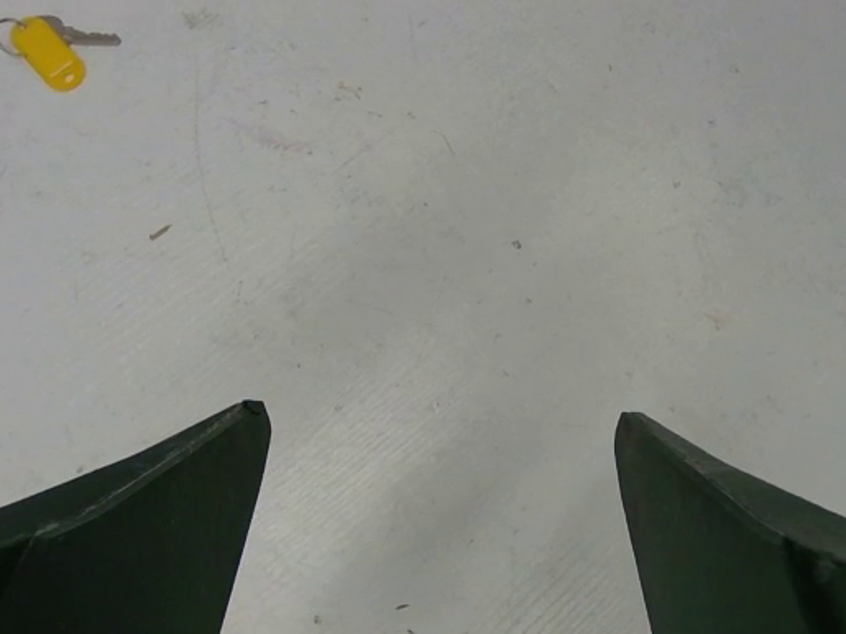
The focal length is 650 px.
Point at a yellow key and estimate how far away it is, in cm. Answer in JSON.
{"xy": [33, 36], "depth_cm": 35.1}
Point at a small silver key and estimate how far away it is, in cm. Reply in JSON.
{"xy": [74, 36], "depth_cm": 35.6}
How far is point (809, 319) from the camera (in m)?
0.329
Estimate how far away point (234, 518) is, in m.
0.131
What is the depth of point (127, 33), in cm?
35.7
